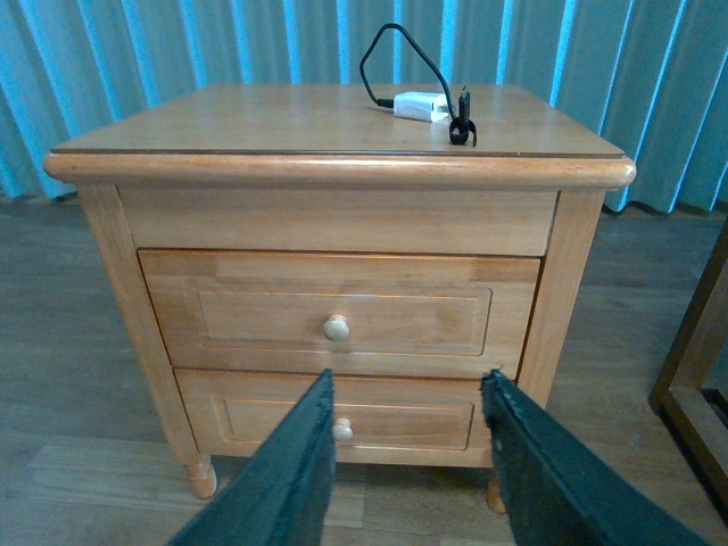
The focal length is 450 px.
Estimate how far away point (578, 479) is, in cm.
6.6
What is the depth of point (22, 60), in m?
1.43
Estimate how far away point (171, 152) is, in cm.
37.9
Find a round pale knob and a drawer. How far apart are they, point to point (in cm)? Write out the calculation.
Round pale knob: pixel (334, 327), depth ≈ 44.5 cm
Drawer: pixel (415, 315), depth ≈ 45.2 cm
Offset in the image plane ≈ 8.1 cm
Depth offset = 45.2 − 44.5 = 0.7 cm
Distance = √(offset in the image plane² + depth offset²) = √(8.1² + 0.7²) = 8.1 cm
